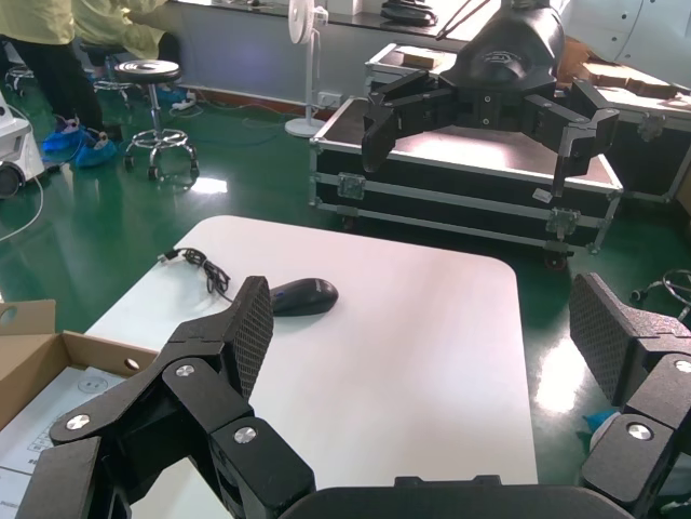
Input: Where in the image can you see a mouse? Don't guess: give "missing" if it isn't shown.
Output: (302,296)
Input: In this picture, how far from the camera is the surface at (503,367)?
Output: 58.9 cm.
